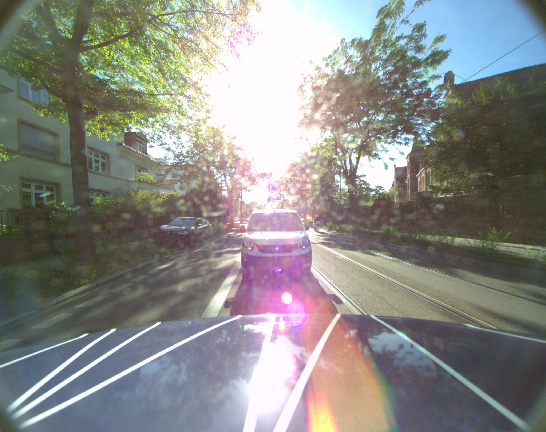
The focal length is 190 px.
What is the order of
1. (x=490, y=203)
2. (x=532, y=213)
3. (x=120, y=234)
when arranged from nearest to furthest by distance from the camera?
(x=532, y=213)
(x=490, y=203)
(x=120, y=234)

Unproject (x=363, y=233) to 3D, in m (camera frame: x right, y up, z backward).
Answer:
(6.62, -1.10, -14.13)

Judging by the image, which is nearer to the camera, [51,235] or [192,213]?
[51,235]

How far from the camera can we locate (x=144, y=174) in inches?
759

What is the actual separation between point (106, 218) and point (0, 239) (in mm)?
3821

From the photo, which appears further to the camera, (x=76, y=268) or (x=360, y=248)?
(x=360, y=248)

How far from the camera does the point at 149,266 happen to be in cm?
665

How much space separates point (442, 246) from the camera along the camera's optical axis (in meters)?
8.11

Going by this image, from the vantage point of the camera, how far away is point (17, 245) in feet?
20.9

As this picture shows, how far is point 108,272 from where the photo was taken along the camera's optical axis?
5383 mm

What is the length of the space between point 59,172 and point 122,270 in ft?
40.4

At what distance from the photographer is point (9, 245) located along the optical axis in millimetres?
6128

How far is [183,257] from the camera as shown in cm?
866

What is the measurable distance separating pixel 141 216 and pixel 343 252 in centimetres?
1352

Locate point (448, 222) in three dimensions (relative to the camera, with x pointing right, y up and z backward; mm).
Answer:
(9857, -234, -10803)

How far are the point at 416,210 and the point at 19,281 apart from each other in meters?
17.6

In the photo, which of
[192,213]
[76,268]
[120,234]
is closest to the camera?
[76,268]

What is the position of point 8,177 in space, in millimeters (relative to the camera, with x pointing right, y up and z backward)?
(-13778, 2120, -9965)

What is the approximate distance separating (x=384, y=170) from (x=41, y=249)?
22.0 metres

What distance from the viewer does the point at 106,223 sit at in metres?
9.95

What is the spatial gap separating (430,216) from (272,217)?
11687mm

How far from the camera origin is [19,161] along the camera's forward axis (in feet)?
34.2

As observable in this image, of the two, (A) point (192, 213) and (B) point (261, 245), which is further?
(A) point (192, 213)
